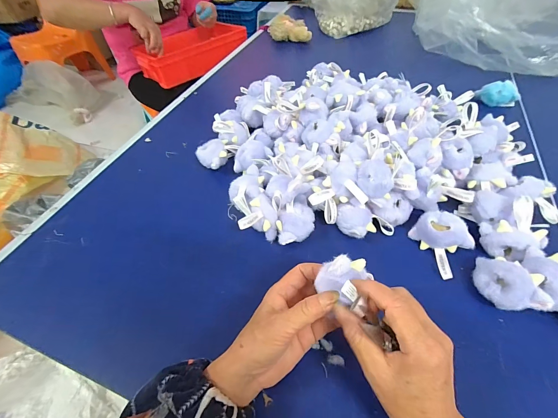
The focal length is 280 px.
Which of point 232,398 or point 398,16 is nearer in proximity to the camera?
point 232,398

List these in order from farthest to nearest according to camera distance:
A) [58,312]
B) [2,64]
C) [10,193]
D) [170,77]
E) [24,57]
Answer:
[2,64] → [24,57] → [10,193] → [170,77] → [58,312]

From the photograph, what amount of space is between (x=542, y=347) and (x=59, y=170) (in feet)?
5.181

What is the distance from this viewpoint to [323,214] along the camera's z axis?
1.334 ft

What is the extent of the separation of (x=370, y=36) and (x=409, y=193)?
31.65 inches

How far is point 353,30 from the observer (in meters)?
0.887

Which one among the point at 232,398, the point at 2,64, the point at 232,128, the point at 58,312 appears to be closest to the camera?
the point at 232,398

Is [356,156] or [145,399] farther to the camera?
[356,156]

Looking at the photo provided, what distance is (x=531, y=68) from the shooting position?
64.2 centimetres

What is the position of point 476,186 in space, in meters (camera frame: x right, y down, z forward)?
(0.298, -0.035, 0.420)

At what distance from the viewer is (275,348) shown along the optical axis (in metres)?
0.238

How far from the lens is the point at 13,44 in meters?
1.694

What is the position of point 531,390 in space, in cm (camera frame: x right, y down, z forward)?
(25.3, 18.2, 27.9)

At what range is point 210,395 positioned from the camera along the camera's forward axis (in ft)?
0.750

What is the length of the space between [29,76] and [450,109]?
7.450ft

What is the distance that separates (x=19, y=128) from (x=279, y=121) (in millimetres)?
1416

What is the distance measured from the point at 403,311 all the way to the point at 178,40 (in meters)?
1.269

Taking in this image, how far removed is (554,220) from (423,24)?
27.05 inches

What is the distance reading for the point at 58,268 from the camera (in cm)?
39.9

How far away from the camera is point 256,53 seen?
869 mm

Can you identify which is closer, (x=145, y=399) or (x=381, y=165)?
(x=145, y=399)

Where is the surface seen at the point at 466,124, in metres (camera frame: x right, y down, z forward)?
(0.310, -0.139, 0.458)

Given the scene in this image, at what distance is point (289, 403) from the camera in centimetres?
28.3
